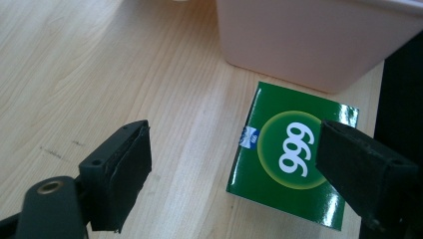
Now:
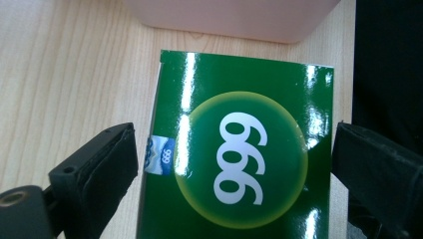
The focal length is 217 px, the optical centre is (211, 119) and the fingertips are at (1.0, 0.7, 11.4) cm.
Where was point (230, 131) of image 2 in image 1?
[292, 132]
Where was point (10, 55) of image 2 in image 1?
[136, 67]
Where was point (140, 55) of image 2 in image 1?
[221, 81]
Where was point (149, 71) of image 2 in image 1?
[226, 92]
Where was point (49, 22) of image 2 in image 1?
[165, 50]
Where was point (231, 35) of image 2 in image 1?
[288, 80]
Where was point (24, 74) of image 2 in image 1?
[142, 80]
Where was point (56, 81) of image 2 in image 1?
[161, 88]
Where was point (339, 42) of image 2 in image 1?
[367, 98]
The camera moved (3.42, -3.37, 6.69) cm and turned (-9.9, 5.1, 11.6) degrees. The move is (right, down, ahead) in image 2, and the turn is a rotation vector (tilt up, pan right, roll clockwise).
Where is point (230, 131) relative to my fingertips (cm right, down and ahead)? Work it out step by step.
Match in image 1: (292, 132)
Lens distortion: small
Corrected for the turn = (292, 132) rotated by (9.9, -5.1, -11.6) degrees = (269, 80)
Shift in y = 80 - 131 = -51 px
Pixels from centre = 80 - 119 = -39 px
Depth = (focal length · move down - pixels from centre · move ahead) / shift = (217 · (-3.37) - (-39) · 6.69) / (-51) = (-731.29 - (-260.91)) / (-51) = -470.38 / (-51) = 9.2 cm
Right of the camera = (x - centre x) · depth / focal length = (230 - 211) · 9.2 / 217 = 0.8 cm
Down from the camera = (y - centre y) · depth / focal length = (131 - 119) · 9.2 / 217 = 0.5 cm
Offset = (right, down, depth) - fingertips = (0.8, 0.5, 9.2) - (1.0, 0.7, 11.4) = (-0.2, -0.2, -2.2) cm
If I closed now, would that point be between the fingertips? yes
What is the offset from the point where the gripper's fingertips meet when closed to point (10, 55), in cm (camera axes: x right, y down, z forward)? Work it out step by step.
Match in image 1: (136, 67)
Lens distortion: small
Corrected for the turn = (136, 67) rotated by (9.9, -5.1, -11.6) degrees = (95, 43)
Shift in x = 95 - 10 = 85 px
Pixels from centre = 95 - 211 = -116 px
Depth = (focal length · move right - pixels from centre · move ahead) / shift = (217 · 3.42 - (-116) · 6.69) / 85 = (742.14 - (-776.04)) / 85 = 1518.18 / 85 = 17.9 cm
Right of the camera ≈ -16.7 cm
Down from the camera ≈ -5.4 cm
Offset = (right, down, depth) - fingertips = (-16.7, -5.4, 17.9) - (1.0, 0.7, 11.4) = (-17.7, -6.1, 6.5) cm
If I closed now, would that point be between the fingertips? no
